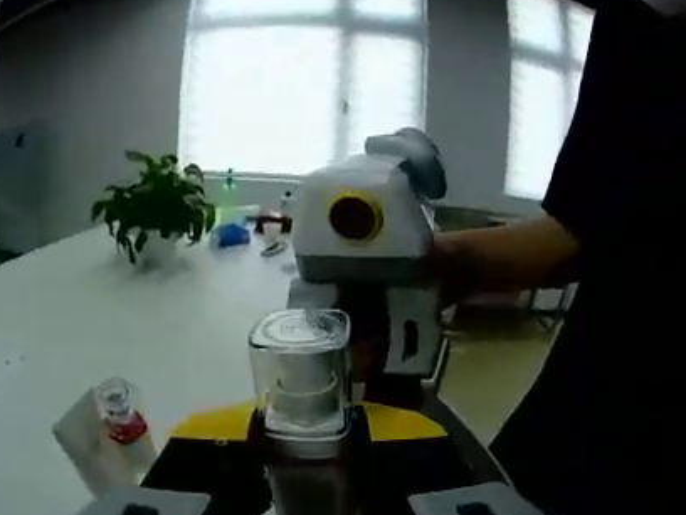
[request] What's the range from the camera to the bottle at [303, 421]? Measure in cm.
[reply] 9.0 cm
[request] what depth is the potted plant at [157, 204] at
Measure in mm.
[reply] 925 mm
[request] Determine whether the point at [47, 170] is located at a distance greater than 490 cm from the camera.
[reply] no
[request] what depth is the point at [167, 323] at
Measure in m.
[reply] 0.698 m
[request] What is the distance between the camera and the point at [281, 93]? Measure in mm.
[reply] 2324 mm
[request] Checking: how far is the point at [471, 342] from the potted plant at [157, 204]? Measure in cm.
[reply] 221.8 cm
